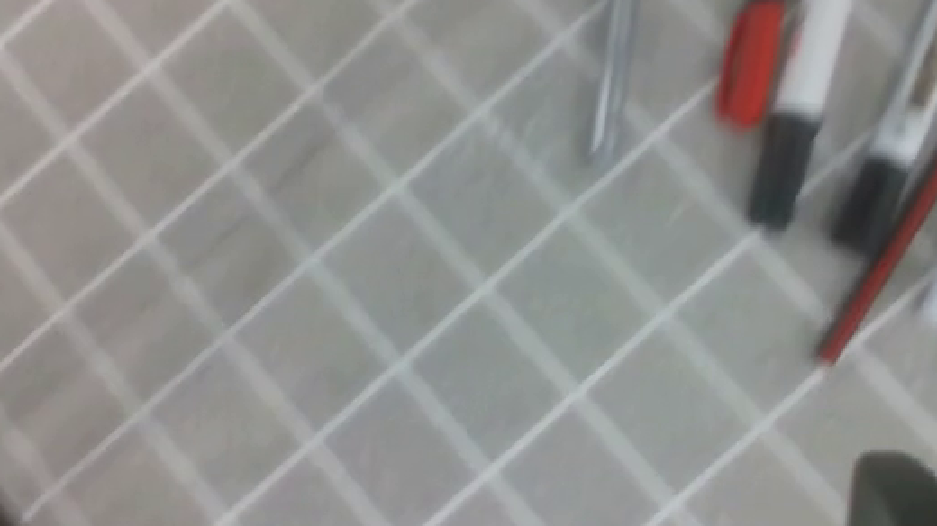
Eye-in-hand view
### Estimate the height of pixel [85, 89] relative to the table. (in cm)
0.0

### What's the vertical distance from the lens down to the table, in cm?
36.3

